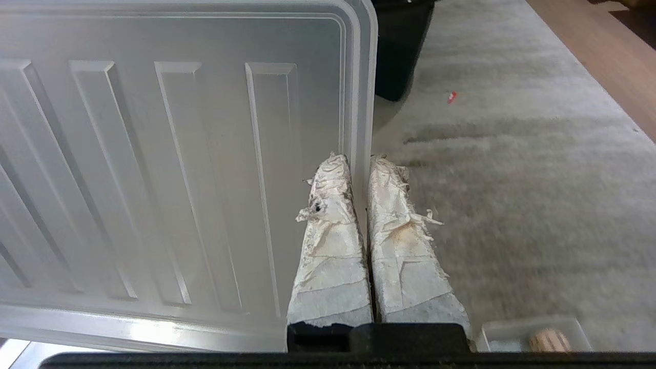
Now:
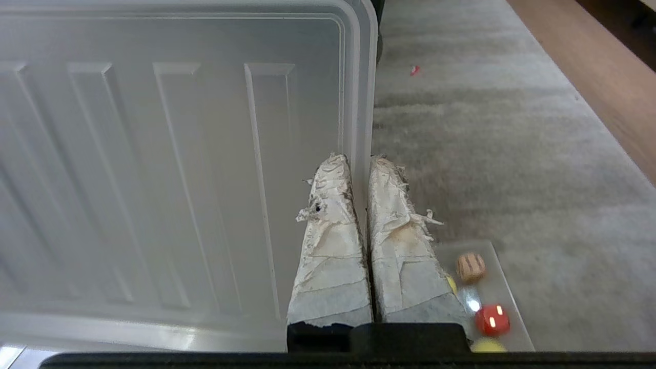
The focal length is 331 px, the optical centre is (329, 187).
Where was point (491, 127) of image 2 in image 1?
[545, 164]
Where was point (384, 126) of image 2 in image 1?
[426, 163]
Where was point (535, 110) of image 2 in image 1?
[590, 144]
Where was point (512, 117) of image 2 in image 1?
[566, 152]
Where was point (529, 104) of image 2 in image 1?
[583, 136]
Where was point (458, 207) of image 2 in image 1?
[521, 264]
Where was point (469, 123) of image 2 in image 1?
[520, 160]
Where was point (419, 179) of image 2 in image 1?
[473, 228]
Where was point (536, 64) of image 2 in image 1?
[583, 89]
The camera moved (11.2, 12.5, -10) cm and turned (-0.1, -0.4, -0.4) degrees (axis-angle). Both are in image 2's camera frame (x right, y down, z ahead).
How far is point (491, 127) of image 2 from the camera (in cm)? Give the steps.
In image 1: (545, 164)
Lens distortion: small
With the camera's turn undone = (545, 164) rotated by (0.1, 0.4, 0.4) degrees = (548, 165)
Shift in x = 548 - 491 = 57 px
Pixels from centre = 548 - 329 = 219 px
Depth = (focal length × move right - pixels from centre × move ahead) / shift = (331 × 11.2 - 219 × (-10)) / 57 = (3707.2 - (-2190)) / 57 = 5897.2 / 57 = 103.5 cm
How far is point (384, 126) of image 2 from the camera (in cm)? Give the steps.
In image 1: (426, 163)
Lens distortion: small
With the camera's turn undone = (426, 163) rotated by (0.1, 0.4, 0.4) degrees = (429, 163)
Shift in x = 429 - 384 = 45 px
Pixels from centre = 429 - 329 = 100 px
Depth = (focal length × move right - pixels from centre × move ahead) / shift = (331 × 11.2 - 100 × (-10)) / 45 = (3707.2 - (-1000)) / 45 = 4707.2 / 45 = 104.6 cm
